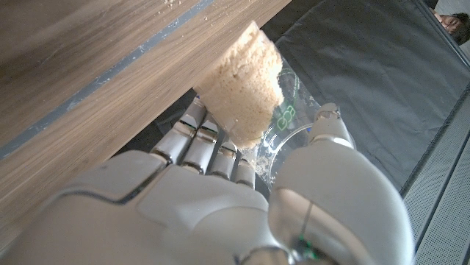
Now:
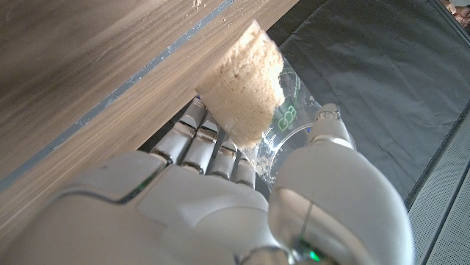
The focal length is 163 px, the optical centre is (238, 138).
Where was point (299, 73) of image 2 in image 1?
hidden
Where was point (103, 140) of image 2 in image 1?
[70, 145]
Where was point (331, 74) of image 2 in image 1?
[321, 78]
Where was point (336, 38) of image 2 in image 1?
[327, 41]
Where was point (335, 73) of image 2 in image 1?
[325, 77]
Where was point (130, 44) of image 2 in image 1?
[89, 42]
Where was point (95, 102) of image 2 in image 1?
[53, 105]
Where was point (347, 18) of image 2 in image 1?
[338, 21]
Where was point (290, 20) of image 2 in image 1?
[281, 22]
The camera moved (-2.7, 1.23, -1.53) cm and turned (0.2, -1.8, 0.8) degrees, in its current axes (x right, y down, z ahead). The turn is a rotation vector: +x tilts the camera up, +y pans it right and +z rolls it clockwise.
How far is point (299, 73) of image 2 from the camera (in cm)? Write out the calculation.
Match in image 1: hidden, so can't triangulate
Estimated depth ~ 63.5 cm
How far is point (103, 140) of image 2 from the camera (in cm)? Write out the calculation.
Match in image 1: (70, 145)
Lens distortion: small
Without the rotation = (70, 145) rotated by (-0.2, 1.8, -0.8) degrees = (80, 148)
Shift in x = 80 - 103 = -23 px
Pixels from centre = 80 - 238 = -158 px
Depth = (focal length * move right - pixels from centre * move ahead) / shift = (163 * (-2.7) - (-158) * (-1.53)) / (-23) = (-440.1 - 241.74) / (-23) = -681.84 / (-23) = 29.6 cm
